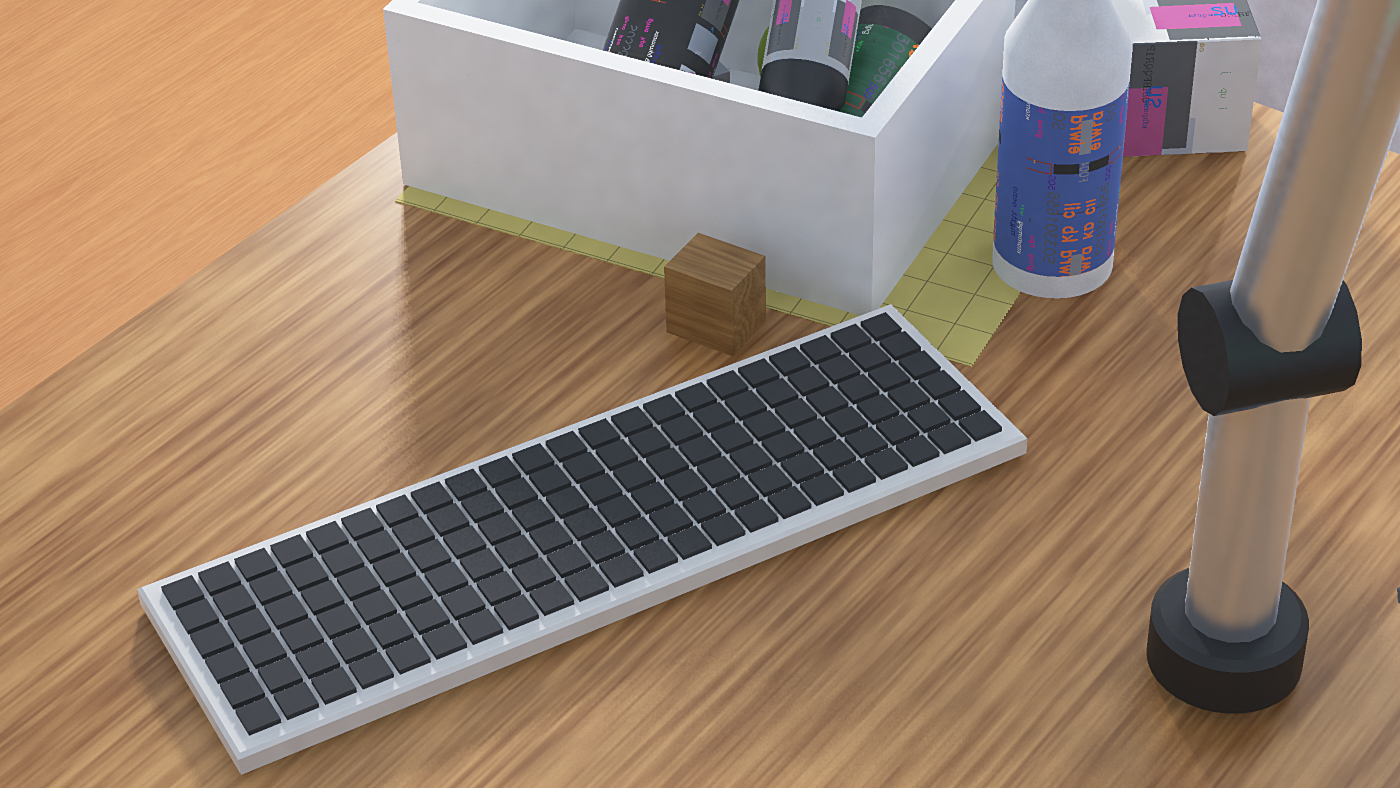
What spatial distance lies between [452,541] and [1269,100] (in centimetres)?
98.4

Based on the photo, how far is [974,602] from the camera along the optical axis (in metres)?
1.346

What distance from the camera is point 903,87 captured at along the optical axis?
4.837 feet

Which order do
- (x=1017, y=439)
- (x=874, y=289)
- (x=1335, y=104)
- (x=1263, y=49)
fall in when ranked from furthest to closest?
(x=1263, y=49) → (x=874, y=289) → (x=1017, y=439) → (x=1335, y=104)

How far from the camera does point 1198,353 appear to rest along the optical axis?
1.184 meters

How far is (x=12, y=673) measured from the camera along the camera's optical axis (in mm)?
1324

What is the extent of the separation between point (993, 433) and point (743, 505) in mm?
138

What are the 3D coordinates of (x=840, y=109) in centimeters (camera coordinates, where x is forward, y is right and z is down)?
(151.7, 7.7, -15.6)

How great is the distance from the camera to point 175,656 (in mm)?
1316

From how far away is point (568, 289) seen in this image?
1.544m

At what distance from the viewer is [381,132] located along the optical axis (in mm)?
3093

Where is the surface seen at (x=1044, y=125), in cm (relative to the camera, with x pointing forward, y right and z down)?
(145.6, 18.1, -14.1)

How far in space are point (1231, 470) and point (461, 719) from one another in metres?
0.373

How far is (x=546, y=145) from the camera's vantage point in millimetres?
1551

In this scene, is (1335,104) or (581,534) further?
(581,534)

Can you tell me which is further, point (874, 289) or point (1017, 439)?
point (874, 289)

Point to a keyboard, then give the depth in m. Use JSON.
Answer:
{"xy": [568, 533], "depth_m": 1.369}

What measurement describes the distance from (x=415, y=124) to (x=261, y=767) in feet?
1.494
